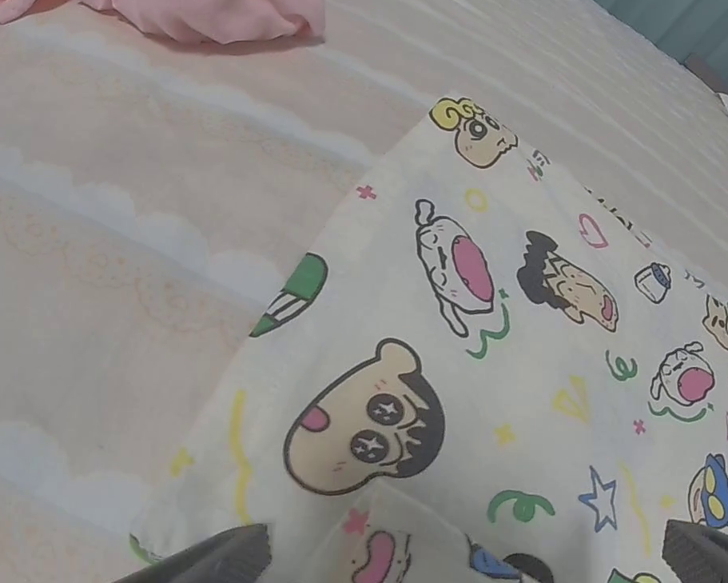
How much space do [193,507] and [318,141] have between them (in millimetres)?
149

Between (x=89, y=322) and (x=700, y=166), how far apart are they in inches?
22.80

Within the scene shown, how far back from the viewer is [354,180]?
0.573 feet

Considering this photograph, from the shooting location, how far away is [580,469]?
0.421ft

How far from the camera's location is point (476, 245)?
0.169 meters

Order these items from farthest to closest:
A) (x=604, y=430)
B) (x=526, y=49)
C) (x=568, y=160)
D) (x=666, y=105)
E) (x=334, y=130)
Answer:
(x=666, y=105) > (x=526, y=49) > (x=568, y=160) > (x=334, y=130) > (x=604, y=430)

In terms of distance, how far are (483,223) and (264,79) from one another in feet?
0.423

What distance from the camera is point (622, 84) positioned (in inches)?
17.21

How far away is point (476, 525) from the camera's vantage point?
108 mm

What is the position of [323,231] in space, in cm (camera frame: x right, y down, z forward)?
(-1.5, -2.2, 15.5)

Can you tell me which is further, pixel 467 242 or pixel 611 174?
pixel 611 174

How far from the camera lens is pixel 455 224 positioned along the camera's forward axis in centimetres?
17.0

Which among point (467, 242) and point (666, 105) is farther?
point (666, 105)

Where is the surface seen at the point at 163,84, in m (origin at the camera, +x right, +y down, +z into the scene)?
(-0.095, -0.094, 0.178)

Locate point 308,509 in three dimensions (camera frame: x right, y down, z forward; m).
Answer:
(-0.017, 0.057, 0.102)

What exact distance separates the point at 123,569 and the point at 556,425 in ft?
0.470

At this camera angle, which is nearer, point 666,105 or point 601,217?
point 601,217

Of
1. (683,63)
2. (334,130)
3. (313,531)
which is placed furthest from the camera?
(683,63)

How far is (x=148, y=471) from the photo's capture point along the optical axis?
0.328ft

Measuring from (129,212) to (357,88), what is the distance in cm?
13.5

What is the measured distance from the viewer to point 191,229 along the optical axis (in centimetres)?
14.2

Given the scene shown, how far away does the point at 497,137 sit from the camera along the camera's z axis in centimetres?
20.5

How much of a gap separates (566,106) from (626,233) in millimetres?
156
